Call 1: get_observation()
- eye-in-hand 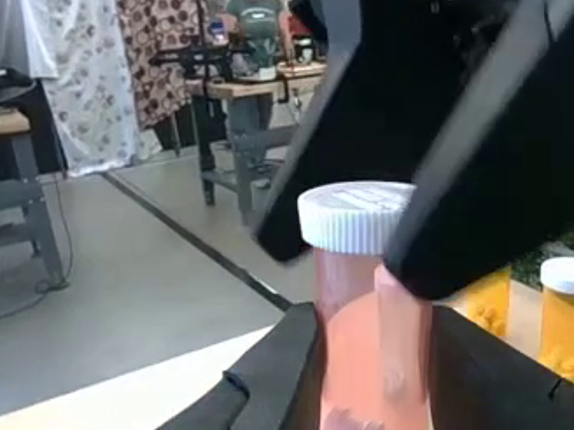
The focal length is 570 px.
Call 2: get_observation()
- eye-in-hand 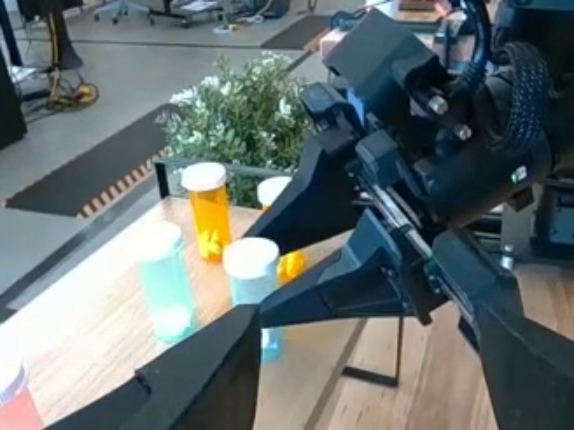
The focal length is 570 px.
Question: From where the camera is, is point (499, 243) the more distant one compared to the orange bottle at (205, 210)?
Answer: yep

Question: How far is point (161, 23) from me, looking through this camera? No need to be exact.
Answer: about 5.6 m

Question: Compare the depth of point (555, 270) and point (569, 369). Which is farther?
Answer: point (555, 270)

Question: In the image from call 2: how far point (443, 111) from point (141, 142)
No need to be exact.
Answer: about 3.2 m

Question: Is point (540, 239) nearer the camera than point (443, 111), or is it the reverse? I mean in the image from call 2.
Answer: point (443, 111)

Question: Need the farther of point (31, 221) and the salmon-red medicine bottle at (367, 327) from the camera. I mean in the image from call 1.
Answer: point (31, 221)

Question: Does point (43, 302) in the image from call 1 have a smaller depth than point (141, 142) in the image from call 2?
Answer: yep

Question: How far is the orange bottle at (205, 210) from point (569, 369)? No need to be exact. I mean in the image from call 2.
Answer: about 0.3 m

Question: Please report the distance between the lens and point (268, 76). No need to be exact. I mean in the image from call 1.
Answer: about 3.3 m

